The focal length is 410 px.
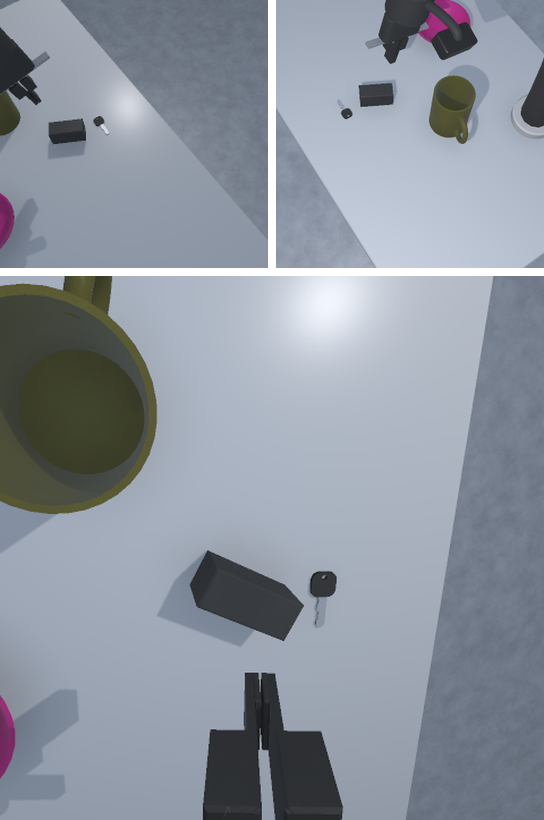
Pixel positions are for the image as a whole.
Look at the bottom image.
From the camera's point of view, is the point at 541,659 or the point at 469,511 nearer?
the point at 469,511

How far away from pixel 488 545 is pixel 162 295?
1.228 m

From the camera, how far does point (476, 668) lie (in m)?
1.373

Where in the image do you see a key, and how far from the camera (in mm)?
[322,592], 315 mm

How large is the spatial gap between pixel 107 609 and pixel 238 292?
0.707ft

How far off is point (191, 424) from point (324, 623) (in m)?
0.180

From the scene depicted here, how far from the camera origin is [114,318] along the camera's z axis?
0.741ft

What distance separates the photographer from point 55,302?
134 millimetres

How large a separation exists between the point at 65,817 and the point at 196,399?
0.325 m

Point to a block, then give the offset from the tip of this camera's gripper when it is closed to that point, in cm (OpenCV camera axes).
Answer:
(244, 596), offset (-1.2, -2.7, 9.6)

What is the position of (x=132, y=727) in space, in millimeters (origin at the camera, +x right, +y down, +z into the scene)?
(-105, 135, 302)

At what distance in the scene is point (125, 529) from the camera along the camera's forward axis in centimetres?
26.0

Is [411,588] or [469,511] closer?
[411,588]

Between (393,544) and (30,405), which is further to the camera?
(393,544)

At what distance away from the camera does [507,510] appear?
1.226 meters

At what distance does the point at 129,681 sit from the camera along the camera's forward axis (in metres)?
0.291

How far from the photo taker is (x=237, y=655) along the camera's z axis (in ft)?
1.022

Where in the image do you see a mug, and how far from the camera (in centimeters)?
(40, 395), 22.1 centimeters

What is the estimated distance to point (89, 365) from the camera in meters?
0.225

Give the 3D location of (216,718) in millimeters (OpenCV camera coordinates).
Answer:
(-45, 135, 322)
